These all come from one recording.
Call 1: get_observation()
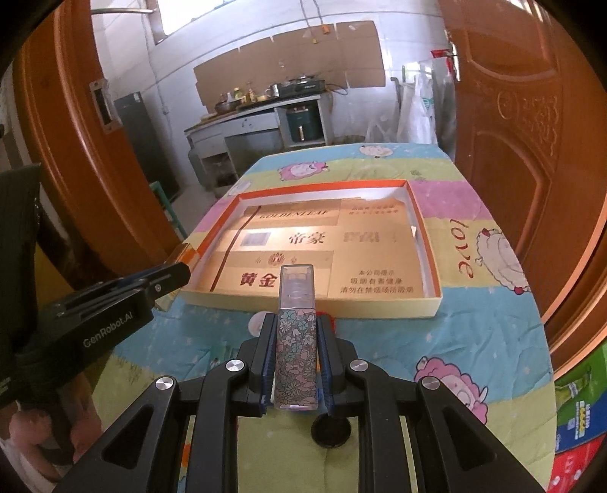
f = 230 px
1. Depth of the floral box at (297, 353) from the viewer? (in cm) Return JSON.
{"answer_cm": 10.5}
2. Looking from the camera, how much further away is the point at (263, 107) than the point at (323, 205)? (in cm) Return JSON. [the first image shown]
{"answer_cm": 104.0}
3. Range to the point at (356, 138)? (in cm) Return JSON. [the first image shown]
{"answer_cm": 175.0}
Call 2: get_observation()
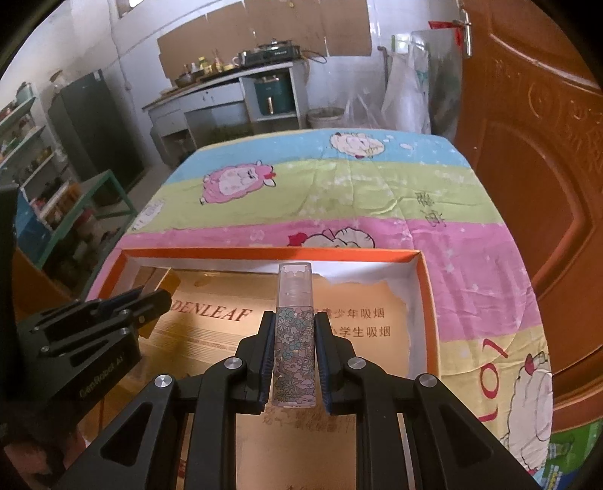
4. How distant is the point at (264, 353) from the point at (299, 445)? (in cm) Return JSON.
{"answer_cm": 8.4}
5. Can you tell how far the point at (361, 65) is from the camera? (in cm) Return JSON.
{"answer_cm": 123.0}
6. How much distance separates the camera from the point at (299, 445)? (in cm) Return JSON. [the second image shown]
{"answer_cm": 10.9}
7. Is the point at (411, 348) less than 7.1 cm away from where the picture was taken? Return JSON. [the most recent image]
{"answer": false}
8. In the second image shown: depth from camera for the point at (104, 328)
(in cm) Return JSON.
{"answer_cm": 8.9}
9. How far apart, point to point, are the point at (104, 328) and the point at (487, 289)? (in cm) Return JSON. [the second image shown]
{"answer_cm": 27.9}
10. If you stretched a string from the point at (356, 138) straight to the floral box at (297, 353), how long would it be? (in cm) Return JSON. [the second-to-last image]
{"answer_cm": 201.5}
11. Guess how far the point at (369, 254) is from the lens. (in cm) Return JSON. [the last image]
{"answer_cm": 16.2}
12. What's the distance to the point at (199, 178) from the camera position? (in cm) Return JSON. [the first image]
{"answer_cm": 224.5}
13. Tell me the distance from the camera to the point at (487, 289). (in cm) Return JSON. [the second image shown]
{"answer_cm": 15.4}
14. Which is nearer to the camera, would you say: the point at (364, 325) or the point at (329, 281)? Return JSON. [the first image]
{"answer": "point at (364, 325)"}
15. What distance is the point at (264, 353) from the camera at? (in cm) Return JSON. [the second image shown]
{"answer_cm": 8.4}
